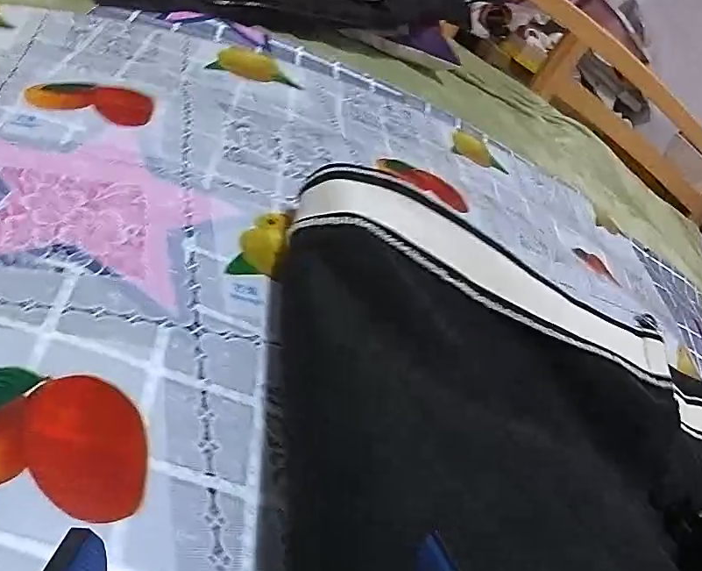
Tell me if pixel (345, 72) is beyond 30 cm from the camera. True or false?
True

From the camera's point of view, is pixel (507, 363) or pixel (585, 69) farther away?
Pixel (585, 69)

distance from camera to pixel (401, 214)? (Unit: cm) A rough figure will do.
28 cm

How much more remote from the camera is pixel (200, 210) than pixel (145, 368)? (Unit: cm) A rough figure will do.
9 cm

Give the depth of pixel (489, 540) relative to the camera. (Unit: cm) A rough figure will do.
17 cm

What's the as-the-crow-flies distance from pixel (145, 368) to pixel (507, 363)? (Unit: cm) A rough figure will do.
16 cm

